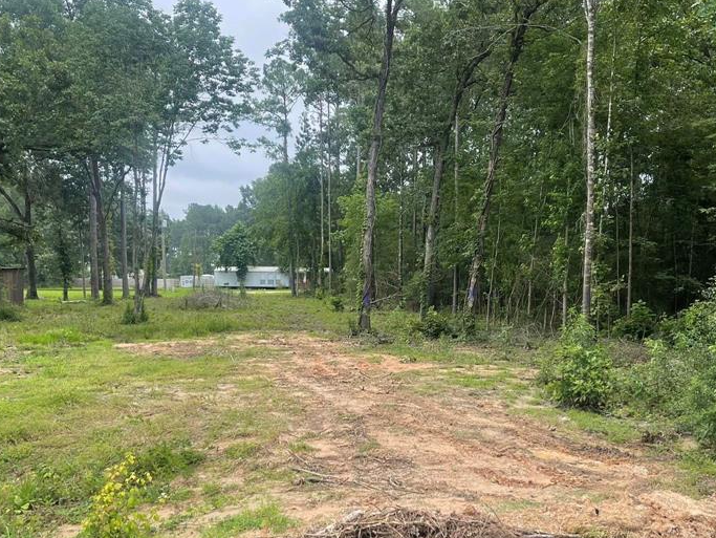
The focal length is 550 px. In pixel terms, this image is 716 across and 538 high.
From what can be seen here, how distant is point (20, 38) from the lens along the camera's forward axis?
19.7m

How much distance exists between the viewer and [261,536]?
12.0 feet

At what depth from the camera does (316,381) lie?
32.1ft

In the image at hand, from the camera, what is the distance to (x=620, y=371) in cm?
781

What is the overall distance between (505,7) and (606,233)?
22.9ft

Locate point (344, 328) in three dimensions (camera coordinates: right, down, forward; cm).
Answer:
(-43, 202, 1809)

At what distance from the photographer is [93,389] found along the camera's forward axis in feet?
28.5

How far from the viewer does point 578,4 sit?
14874 millimetres

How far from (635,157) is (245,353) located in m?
11.7

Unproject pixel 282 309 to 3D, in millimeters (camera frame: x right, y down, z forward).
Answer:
(-3703, 2093, 27290)

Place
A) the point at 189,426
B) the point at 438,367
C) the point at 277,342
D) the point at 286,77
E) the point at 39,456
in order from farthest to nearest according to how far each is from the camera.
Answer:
1. the point at 286,77
2. the point at 277,342
3. the point at 438,367
4. the point at 189,426
5. the point at 39,456

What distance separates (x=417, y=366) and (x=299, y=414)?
15.3ft

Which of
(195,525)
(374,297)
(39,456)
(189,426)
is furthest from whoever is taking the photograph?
(374,297)

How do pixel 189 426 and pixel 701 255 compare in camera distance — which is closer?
pixel 189 426

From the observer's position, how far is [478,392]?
28.8 feet

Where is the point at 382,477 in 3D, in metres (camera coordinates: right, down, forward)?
(0.22, 1.92, 4.86)

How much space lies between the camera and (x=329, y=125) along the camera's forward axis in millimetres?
34725

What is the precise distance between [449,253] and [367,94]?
671 centimetres

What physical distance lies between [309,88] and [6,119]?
955 cm

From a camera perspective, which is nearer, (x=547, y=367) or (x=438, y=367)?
(x=547, y=367)

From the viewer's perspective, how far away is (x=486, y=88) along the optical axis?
62.8 feet

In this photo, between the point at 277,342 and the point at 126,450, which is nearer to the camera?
the point at 126,450

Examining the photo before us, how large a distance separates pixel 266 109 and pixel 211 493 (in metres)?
33.0
